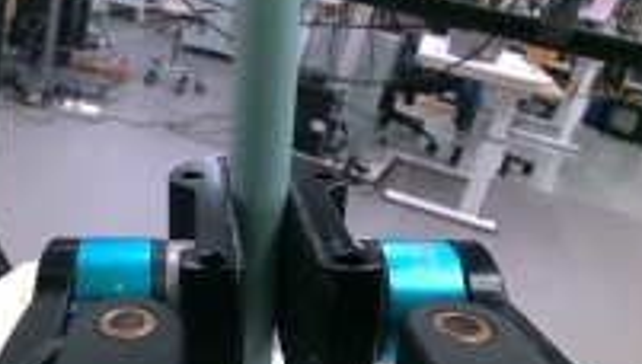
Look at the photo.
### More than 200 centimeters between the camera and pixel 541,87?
Yes.

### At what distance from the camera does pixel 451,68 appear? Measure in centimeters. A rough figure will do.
295 centimeters.

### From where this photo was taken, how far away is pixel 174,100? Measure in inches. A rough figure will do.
149 inches.

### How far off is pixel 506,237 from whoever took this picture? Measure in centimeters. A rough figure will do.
317 centimeters.

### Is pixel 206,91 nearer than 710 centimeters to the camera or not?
Yes.

